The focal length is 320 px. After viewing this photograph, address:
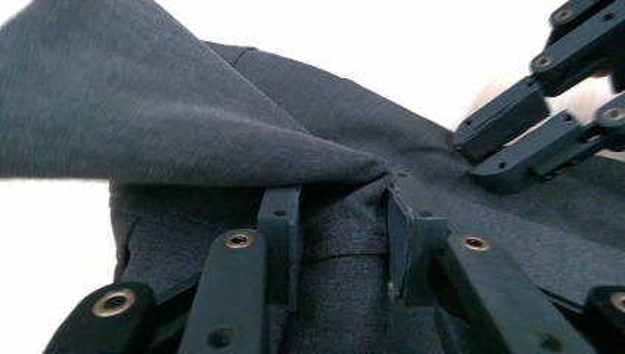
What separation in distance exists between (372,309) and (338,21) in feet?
0.718

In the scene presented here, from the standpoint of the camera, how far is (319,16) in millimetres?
245

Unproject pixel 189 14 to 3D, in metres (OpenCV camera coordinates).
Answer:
(-0.094, -0.124, 0.242)

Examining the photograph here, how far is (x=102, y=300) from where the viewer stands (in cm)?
5.4

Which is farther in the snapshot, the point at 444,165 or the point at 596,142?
the point at 444,165

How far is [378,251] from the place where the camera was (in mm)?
92

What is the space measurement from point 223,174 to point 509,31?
0.836 ft

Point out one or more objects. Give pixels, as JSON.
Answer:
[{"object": "cloth", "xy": [183, 126]}]

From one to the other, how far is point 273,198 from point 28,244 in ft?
0.411

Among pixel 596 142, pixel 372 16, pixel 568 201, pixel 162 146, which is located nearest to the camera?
pixel 162 146

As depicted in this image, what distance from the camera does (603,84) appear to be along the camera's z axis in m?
0.201

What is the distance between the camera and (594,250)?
0.117 meters

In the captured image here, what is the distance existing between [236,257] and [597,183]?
173mm

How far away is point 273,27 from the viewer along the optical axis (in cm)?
23.5

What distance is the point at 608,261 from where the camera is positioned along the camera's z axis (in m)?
0.111

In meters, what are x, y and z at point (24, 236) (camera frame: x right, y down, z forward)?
(-0.126, 0.026, 0.139)

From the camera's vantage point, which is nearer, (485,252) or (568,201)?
(485,252)

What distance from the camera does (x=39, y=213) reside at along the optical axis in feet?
0.477
